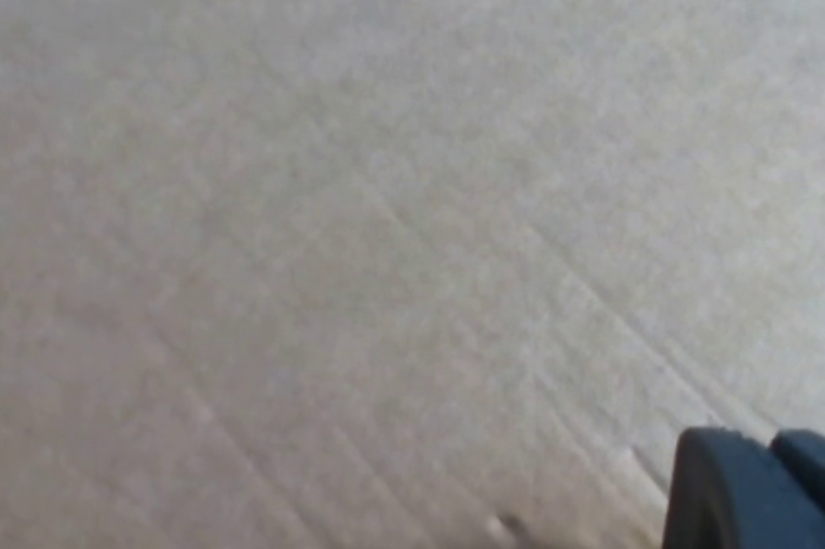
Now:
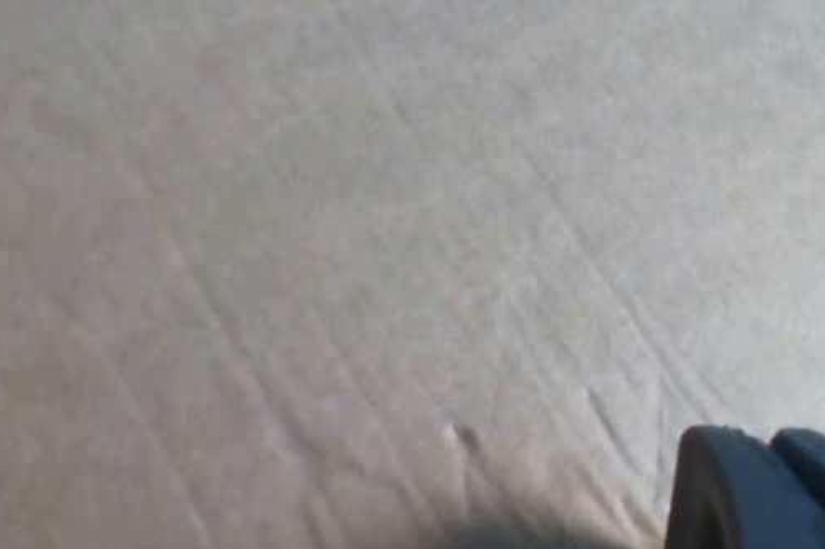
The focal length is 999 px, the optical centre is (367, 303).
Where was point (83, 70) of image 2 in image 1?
[96, 256]
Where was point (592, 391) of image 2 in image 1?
[637, 448]
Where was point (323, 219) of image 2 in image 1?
[338, 340]
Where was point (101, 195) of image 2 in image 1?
[127, 370]
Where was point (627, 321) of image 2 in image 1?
[663, 368]
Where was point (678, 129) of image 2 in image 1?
[690, 157]
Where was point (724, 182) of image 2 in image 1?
[748, 199]
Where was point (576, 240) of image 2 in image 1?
[597, 298]
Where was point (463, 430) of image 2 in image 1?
[508, 519]
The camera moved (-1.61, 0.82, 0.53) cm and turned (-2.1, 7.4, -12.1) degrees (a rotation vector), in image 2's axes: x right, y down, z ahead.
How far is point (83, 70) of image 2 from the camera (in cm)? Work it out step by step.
Match in image 1: (96, 256)
Lens distortion: small
With the camera's turn undone = (96, 256) rotated by (2.1, -7.4, 12.1) degrees = (-28, 144)
Disparity in x = -28 - 83 = -111 px
Pixels from centre = -28 - 367 = -395 px
Depth = (focal length × move right - pixels from centre × move ahead) / disparity = (999 × (-1.61) - (-395) × 0.53) / (-111) = (-1608.39 - (-209.35)) / (-111) = -1399.04 / (-111) = 12.6 cm
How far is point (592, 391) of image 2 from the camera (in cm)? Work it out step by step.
Match in image 1: (637, 448)
Lens distortion: small
With the camera's turn undone = (637, 448) rotated by (2.1, -7.4, 12.1) degrees = (471, 446)
Disparity in x = 471 - 592 = -121 px
Pixels from centre = 471 - 367 = 104 px
Depth = (focal length × move right - pixels from centre × move ahead) / disparity = (999 × (-1.61) - 104 × 0.53) / (-121) = (-1608.39 - 55.12) / (-121) = -1663.51 / (-121) = 13.7 cm
